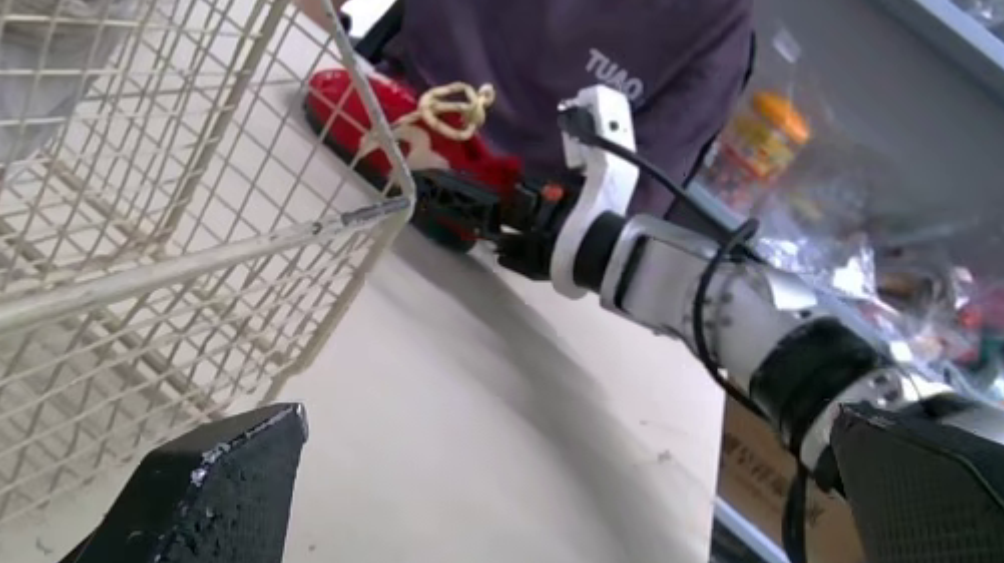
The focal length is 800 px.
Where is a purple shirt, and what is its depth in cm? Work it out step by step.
Pixel: (522, 9)
Endpoints: (401, 33), (750, 33)
Span in pixels = 750 − 401 = 349 px
True span ≈ 39.4 cm
Distance = focal length × true span / span in pixels = 800 × 39.4 / 349 = 90.3 cm
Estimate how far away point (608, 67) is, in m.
0.881
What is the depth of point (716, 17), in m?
0.862
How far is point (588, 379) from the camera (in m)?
0.466
